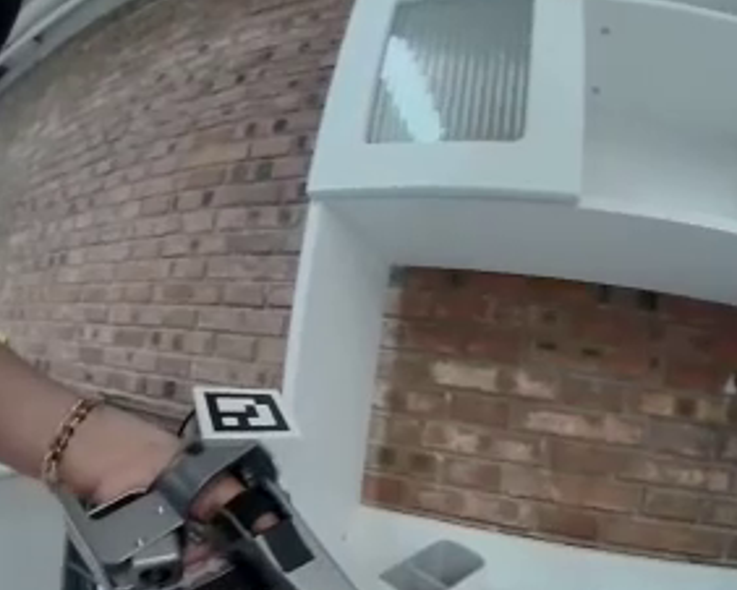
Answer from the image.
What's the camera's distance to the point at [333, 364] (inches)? 21.2 in
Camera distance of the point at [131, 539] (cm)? 17.1 cm
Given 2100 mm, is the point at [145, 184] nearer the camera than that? yes
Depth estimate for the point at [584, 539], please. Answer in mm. 527 mm
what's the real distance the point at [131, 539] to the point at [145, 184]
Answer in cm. 119.1 cm
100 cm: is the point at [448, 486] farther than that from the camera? no
